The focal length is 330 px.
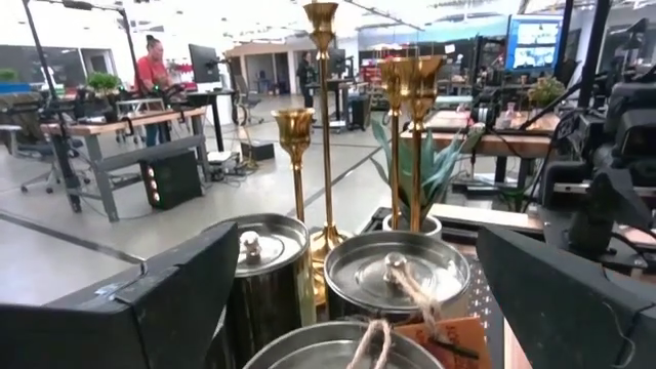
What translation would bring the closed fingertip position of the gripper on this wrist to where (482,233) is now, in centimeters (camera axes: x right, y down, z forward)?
(3.9, -0.4, -0.4)

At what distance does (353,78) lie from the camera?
189.10 inches

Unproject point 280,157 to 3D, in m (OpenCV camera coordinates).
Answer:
(-0.678, -0.408, 4.527)

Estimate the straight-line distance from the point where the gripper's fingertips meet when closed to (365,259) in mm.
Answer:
83

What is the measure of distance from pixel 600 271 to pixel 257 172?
4020 millimetres

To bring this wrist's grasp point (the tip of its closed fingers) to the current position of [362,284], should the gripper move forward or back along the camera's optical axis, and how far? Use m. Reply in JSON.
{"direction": "forward", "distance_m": 0.058}

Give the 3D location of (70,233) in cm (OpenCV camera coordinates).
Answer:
(-212.1, 37.4, 268.0)

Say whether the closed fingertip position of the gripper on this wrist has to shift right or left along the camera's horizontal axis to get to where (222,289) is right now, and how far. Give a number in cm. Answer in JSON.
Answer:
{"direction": "left", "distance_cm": 4.0}

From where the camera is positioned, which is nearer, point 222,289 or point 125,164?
point 222,289

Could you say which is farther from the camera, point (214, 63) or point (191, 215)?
point (214, 63)

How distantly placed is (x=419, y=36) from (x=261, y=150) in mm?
2670

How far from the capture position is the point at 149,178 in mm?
2935

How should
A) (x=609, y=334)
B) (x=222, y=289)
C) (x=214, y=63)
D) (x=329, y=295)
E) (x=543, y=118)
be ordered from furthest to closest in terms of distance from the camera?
(x=214, y=63) → (x=543, y=118) → (x=329, y=295) → (x=222, y=289) → (x=609, y=334)

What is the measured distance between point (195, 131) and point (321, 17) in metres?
3.693

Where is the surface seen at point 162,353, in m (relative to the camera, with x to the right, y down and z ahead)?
(-0.034, 0.033, 0.066)

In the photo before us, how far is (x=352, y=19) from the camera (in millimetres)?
4559

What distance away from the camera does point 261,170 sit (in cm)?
401.3

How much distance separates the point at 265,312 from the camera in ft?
0.598

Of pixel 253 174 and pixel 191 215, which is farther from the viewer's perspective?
pixel 253 174

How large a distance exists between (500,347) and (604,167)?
245 millimetres

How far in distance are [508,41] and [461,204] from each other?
1182 mm

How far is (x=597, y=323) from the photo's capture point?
2.55 inches

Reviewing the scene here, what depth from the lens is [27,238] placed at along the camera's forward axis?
2.614m

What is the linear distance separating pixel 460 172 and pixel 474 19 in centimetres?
275.8

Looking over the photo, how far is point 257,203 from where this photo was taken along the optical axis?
10.157 ft

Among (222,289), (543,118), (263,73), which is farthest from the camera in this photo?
(263,73)

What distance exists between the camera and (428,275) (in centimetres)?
17.2
